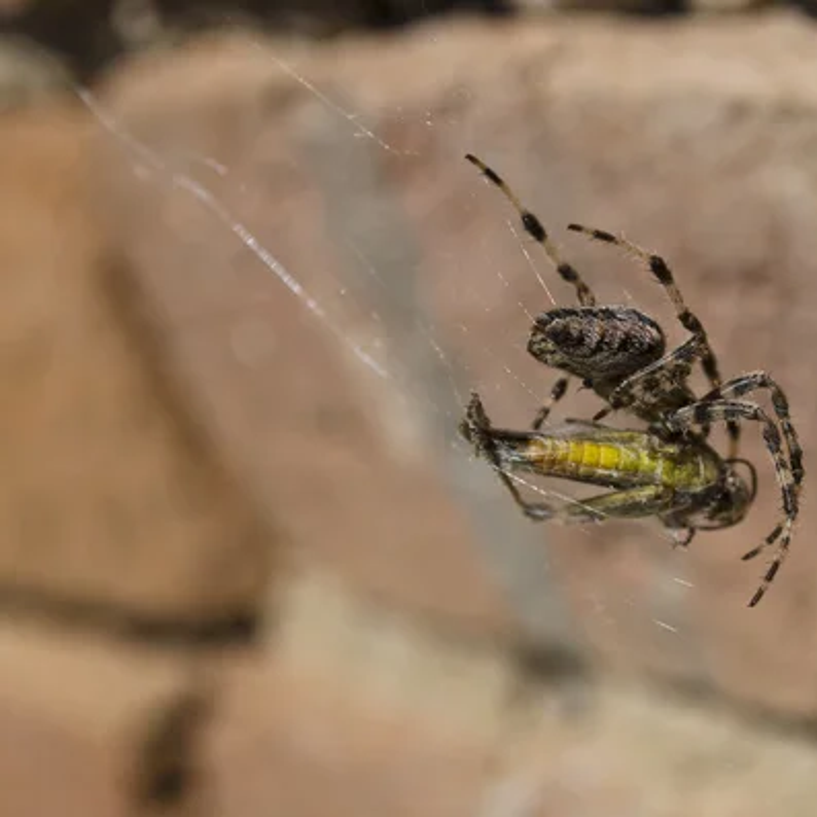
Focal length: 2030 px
Input: How far does the spider at pixel [653, 398] lie from the point of view of this shot?
A: 5.8 cm B: 12.0 cm C: 51.8 cm D: 24.9 cm
Output: B
Input: What distance separates the surface at [396, 254] from the camera?
A: 21.9 cm B: 33.5 cm C: 14.3 cm
Output: C
Input: From where the camera stands, is the surface at [103, 550] or the surface at [797, 79] closer?
A: the surface at [797, 79] B: the surface at [103, 550]
Output: A
Input: Distance between the surface at [797, 79] and the spider at pixel [653, 398] please
Output: 2.1 cm.
Input: Find the real distance, not the image one, between the surface at [396, 254] and the surface at [383, 159].
Output: 0.7 cm.
Input: How far back from the lens is the surface at [383, 159]?
A: 14.0 cm B: 8.6 cm C: 37.1 cm D: 22.8 cm
Output: A
